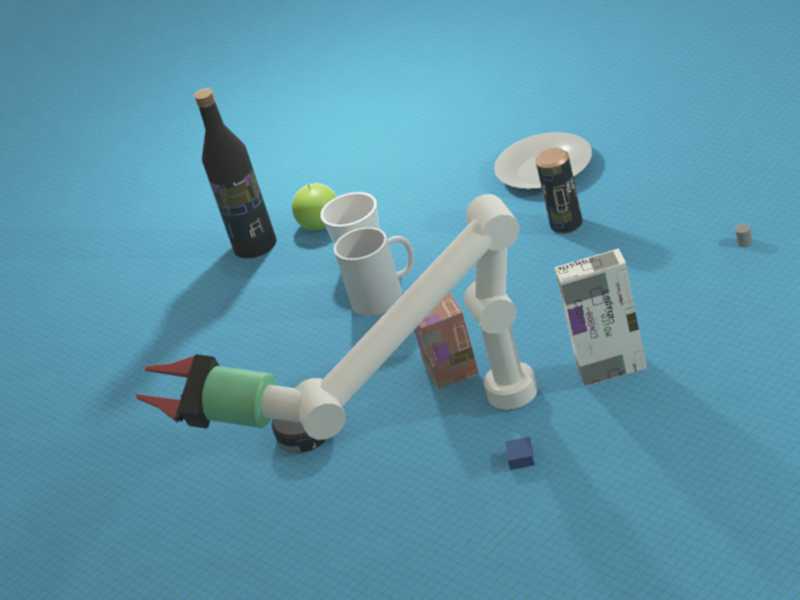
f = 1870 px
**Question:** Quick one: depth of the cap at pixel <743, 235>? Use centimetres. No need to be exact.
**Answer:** 281cm

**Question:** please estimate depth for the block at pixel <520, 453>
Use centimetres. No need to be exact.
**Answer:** 254cm

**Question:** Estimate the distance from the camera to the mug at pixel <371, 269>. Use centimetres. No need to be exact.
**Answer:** 286cm

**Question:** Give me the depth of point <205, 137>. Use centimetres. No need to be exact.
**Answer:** 301cm

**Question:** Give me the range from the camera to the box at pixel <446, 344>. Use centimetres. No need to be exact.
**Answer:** 269cm

